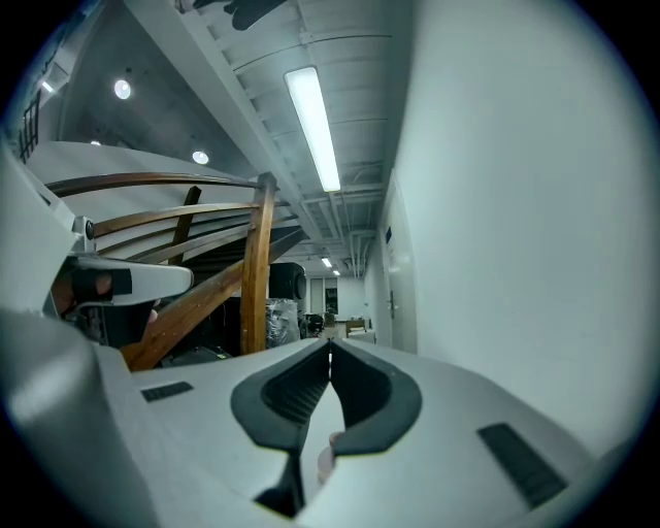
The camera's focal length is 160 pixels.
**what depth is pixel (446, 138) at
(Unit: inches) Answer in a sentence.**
Pixel (446, 138) sits 16.4 in from the camera.

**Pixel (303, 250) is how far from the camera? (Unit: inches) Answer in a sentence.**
Looking through the camera, pixel (303, 250) is about 137.6 in away.

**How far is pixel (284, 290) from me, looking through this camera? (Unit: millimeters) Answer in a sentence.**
The camera sees pixel (284, 290) at a depth of 2341 mm.

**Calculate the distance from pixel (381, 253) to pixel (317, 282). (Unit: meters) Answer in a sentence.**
distance from pixel (381, 253) to pixel (317, 282) is roughly 2.648 m

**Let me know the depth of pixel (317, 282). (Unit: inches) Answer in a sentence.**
Pixel (317, 282) appears at a camera distance of 176.8 in.

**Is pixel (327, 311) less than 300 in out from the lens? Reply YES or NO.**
YES.

